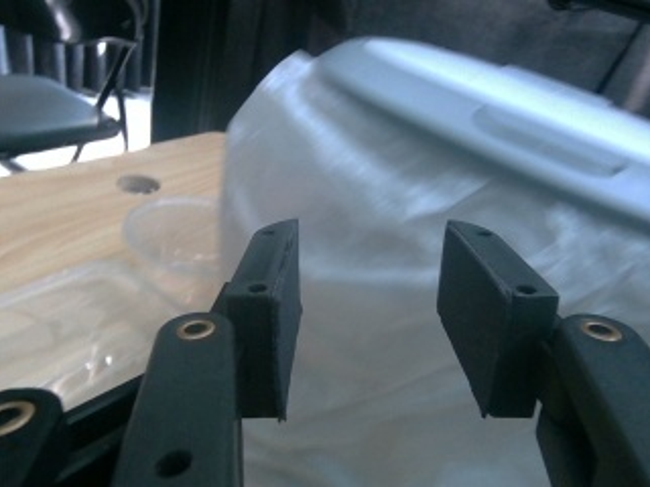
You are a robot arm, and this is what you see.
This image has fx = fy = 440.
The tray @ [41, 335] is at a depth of 32 cm.
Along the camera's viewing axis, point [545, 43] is 114 cm out.
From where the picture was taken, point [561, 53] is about 113 cm away.
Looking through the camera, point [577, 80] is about 113 cm away.
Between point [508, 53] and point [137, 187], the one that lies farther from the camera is point [508, 53].
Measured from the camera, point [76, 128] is 102 cm away.
